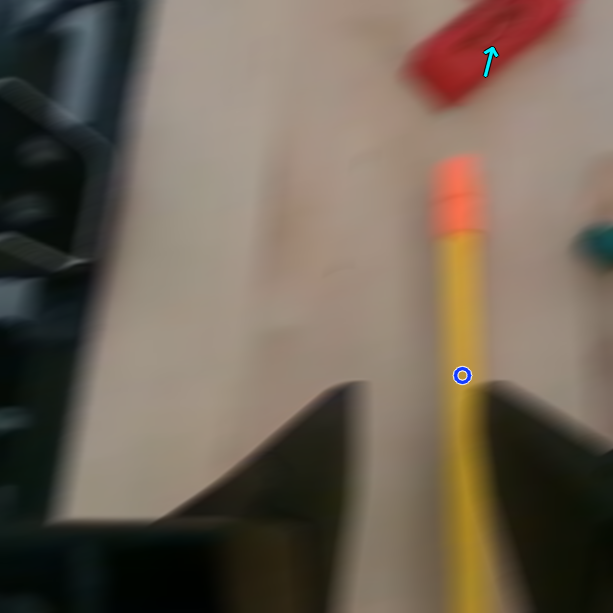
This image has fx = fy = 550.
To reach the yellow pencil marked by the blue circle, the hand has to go right.
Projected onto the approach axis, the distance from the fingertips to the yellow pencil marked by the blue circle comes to 28 mm.
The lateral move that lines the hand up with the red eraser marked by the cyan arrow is 25 mm right.
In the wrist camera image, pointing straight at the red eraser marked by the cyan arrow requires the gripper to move up.
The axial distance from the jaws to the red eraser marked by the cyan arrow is 86 mm.
